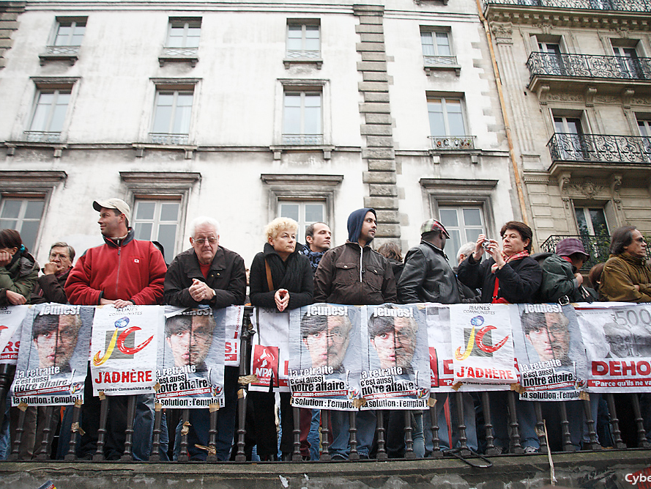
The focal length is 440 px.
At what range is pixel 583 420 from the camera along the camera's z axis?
3.96 meters

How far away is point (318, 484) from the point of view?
3.17m

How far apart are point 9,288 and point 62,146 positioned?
30.2ft

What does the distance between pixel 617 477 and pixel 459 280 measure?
2.32m

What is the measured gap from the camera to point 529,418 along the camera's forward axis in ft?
12.5

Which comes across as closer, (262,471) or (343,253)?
(262,471)

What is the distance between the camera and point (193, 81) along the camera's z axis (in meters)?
12.8

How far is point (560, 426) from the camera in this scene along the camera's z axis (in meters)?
3.90

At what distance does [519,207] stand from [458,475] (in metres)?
10.1

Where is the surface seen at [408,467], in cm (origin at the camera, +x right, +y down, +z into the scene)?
(62, 165, 329)

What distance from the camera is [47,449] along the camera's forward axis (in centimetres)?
333

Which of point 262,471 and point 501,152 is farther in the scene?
point 501,152

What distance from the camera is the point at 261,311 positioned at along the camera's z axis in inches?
157

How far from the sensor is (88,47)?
13.2m

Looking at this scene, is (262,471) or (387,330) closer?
(262,471)

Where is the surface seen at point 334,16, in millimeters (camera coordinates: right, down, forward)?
(274, -7248, 14064)

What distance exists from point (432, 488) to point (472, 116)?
1173 cm

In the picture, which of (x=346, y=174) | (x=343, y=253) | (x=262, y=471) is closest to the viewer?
(x=262, y=471)

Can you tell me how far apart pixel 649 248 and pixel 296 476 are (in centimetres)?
1288

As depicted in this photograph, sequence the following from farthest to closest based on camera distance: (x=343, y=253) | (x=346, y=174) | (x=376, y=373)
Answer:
(x=346, y=174) > (x=343, y=253) > (x=376, y=373)

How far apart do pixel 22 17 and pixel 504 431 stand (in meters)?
17.1

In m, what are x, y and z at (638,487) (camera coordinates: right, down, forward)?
(2.35, 1.83, 3.37)

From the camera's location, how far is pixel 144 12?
45.4 feet
